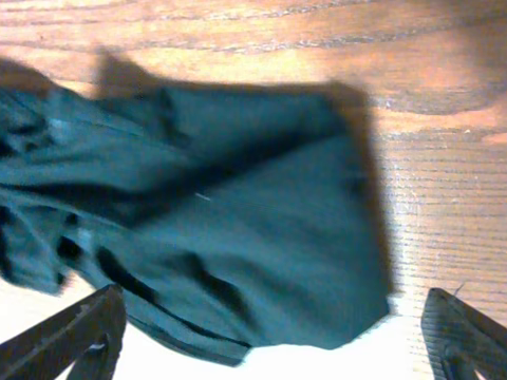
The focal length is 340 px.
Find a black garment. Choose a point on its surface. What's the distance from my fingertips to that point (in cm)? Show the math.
Where the fingertips would meet: pixel (273, 314), depth ≈ 9.5 cm
Black garment: pixel (173, 190), depth ≈ 20.7 cm
Ahead = object depth - fingertip depth = 20.7 - 9.5 = 11.2 cm
Right of the fingertips ≈ -6.1 cm
Down from the fingertips ≈ -3.3 cm
Distance = √(ahead² + right² + down²) = √(11.2² + (-6.1)² + (-3.3)²) = 13.2 cm
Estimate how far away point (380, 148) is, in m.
0.178
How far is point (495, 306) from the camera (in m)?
0.184
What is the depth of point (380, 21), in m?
0.162
